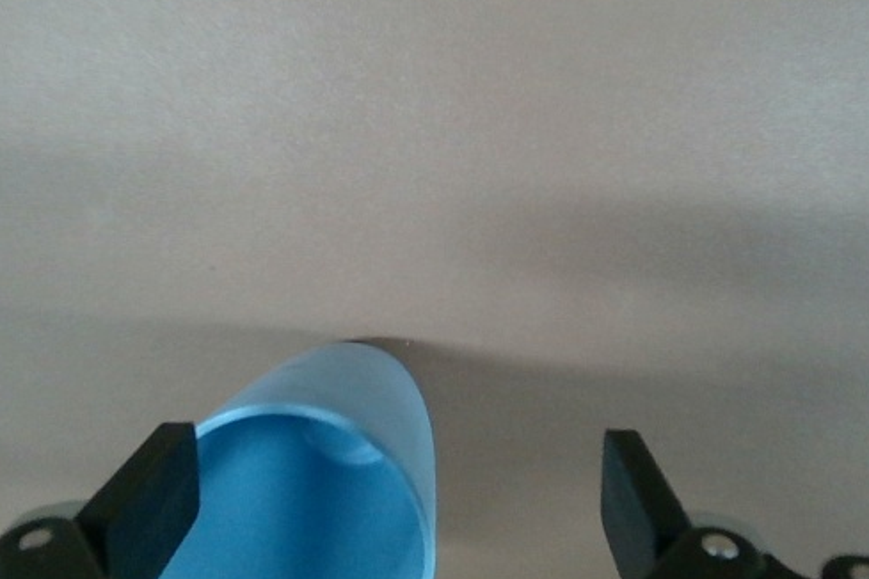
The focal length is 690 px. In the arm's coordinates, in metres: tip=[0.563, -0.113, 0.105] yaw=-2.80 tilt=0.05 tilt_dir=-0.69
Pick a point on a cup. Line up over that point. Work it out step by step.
Cup: pixel (315, 528)
Spot straight below the gripper: (403, 457)
Error right in the image ≈ -0.037 m
Error up in the image ≈ -0.051 m
Image right, in the arm's axes = (cos(yaw), sin(yaw)) = (cos(-2.80), sin(-2.80)) = (-0.942, -0.335)
Image up, in the arm's axes = (-sin(yaw), cos(yaw)) = (0.335, -0.942)
Move = error right × image right + error up × image up = -0.037 × (-0.942, -0.335) + (-0.051) × (0.335, -0.942) = (0.018, 0.060) m
Goal = tip + move = (0.563, -0.113) + (0.018, 0.060) = (0.581, -0.053) m
Distance to move = √(0.018² + 0.060²) = 0.063 m
Lined up already (within 0.02 m)? 0.063 ≥ 0.02, so no
